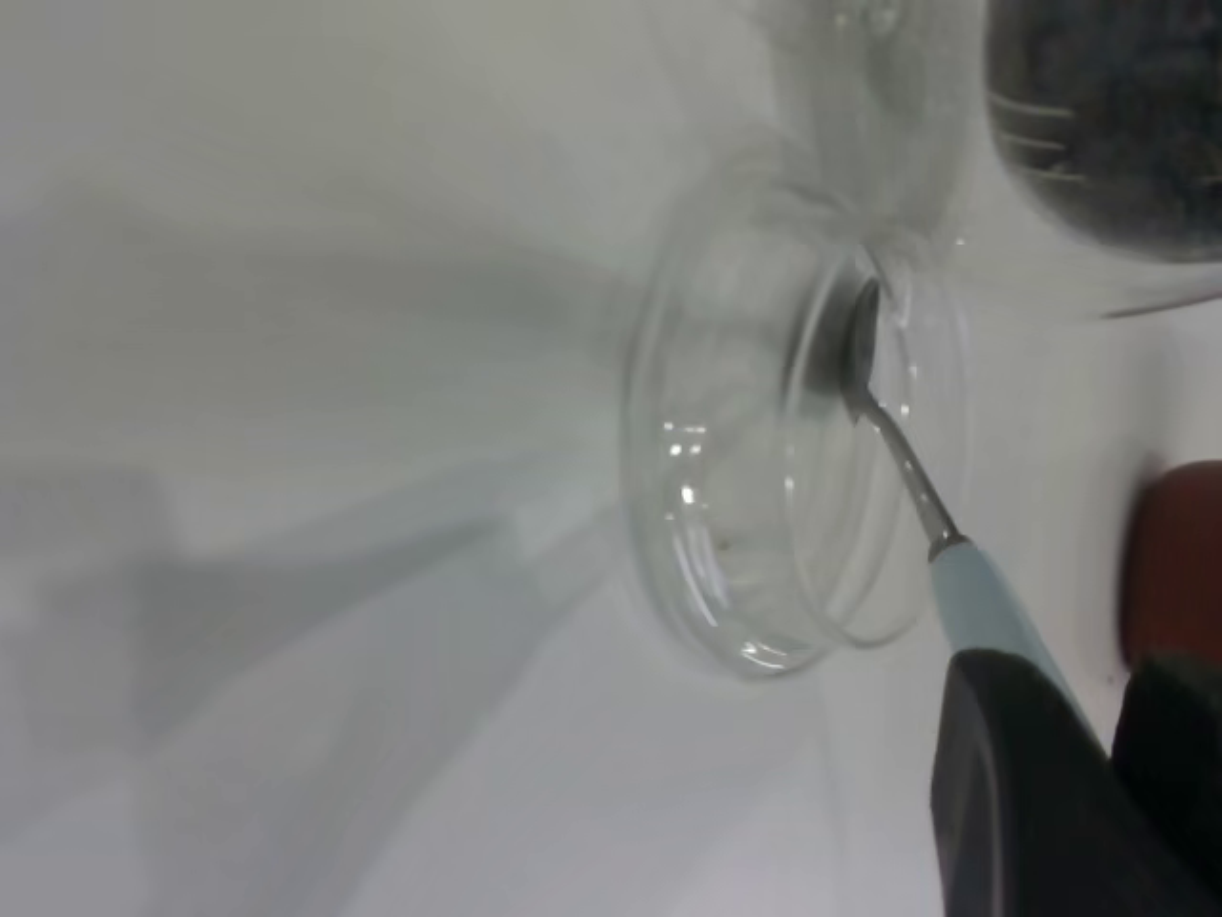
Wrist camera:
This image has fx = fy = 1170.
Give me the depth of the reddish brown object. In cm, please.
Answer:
41.3
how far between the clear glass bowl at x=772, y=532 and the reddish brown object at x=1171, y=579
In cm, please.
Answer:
25.7
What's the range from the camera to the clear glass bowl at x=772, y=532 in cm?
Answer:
21.7
